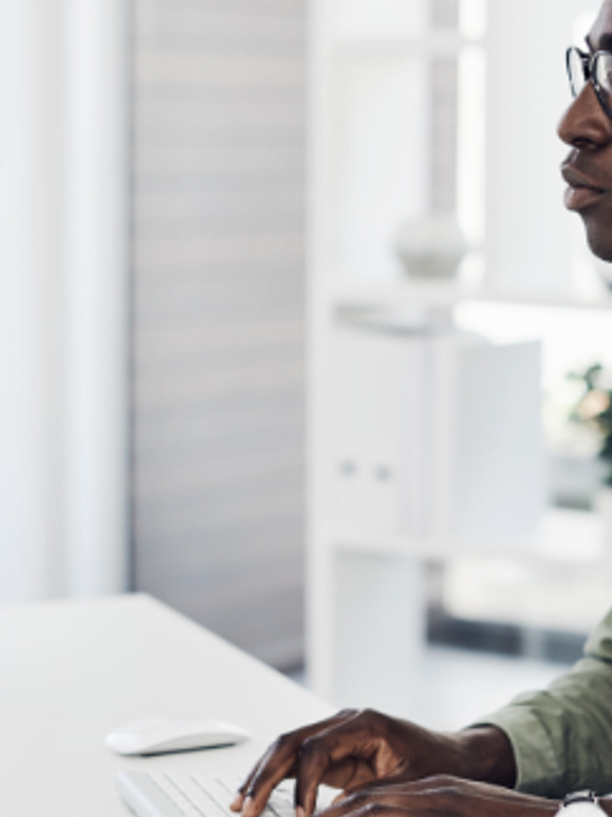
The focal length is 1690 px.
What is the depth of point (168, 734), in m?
1.388
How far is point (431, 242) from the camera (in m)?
2.801
